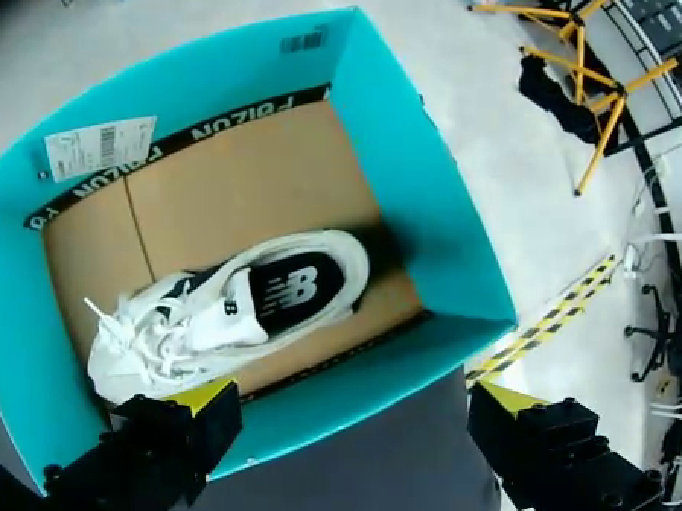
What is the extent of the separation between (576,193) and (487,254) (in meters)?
1.722

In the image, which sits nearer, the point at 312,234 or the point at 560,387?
the point at 312,234

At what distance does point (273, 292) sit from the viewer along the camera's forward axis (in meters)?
0.269

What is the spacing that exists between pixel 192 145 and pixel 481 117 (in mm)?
1428

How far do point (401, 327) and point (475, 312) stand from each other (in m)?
0.103

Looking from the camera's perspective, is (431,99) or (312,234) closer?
(312,234)

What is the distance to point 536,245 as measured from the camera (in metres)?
1.310

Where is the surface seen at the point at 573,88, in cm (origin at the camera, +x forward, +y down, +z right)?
(152.6, -115.1, 152.5)

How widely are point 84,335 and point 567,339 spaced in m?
1.776

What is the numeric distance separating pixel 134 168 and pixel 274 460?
1.178ft

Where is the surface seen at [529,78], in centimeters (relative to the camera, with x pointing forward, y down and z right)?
(143.6, -105.6, 107.2)

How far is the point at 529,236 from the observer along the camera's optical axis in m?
1.307

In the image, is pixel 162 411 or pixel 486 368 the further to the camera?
pixel 486 368

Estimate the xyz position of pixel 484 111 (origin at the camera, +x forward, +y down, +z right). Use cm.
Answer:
(135.5, -71.5, 69.2)

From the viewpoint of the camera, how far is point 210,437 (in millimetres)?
79

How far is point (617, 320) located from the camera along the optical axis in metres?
1.374

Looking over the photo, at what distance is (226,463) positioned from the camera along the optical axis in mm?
159

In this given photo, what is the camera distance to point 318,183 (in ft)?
1.116

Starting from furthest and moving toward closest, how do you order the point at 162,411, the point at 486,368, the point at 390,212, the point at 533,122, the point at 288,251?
the point at 533,122 → the point at 486,368 → the point at 390,212 → the point at 288,251 → the point at 162,411

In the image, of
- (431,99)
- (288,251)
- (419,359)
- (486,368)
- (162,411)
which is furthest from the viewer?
(431,99)

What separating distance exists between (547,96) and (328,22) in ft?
6.060

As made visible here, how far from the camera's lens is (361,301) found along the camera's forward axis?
1.070 feet

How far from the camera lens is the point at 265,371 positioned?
0.303m
